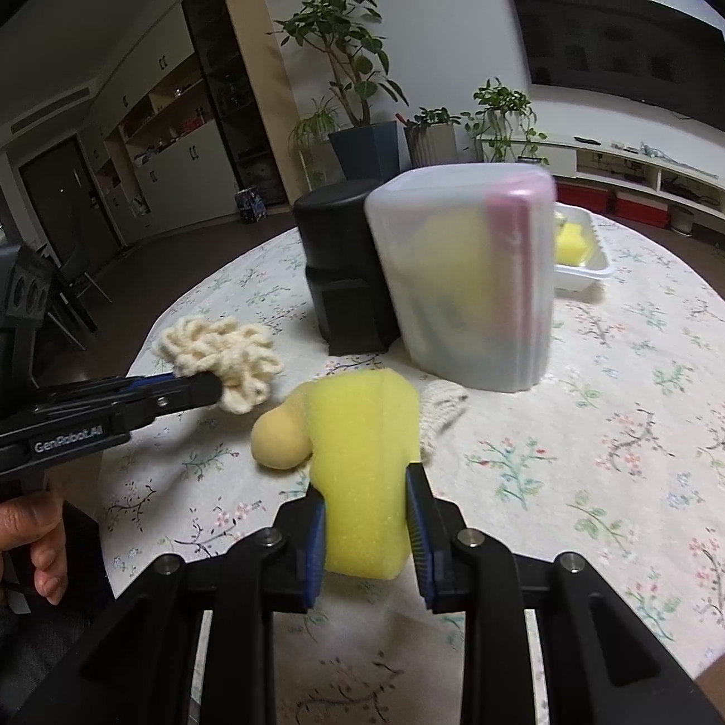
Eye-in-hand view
If the cloth near (643, 459) were pushed to the white tray near (571, 283), would it move closer to the viewer or farther from the viewer?
(A) closer (B) farther
-> B
The white tray near (571, 283) is fixed in place. Closer to the camera or farther from it: which way does the egg sponge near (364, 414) have to go to reach it?
(A) farther (B) closer
-> A
With the egg sponge as the goal, is the required motion of the cloth near (643, 459) to the left or to the right in the image?
(A) left (B) right
-> A
Looking at this image, is the egg sponge placed to the right or the left of the white tray near (571, 283)?
(A) right (B) left
-> B
